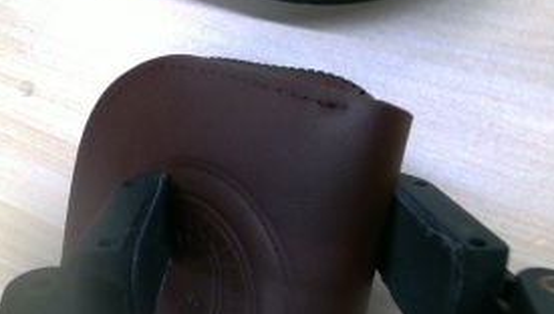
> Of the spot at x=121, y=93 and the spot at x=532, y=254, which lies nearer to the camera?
the spot at x=121, y=93
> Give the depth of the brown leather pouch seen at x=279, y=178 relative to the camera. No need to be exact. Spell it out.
three inches
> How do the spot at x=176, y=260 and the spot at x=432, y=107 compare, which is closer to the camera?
the spot at x=176, y=260
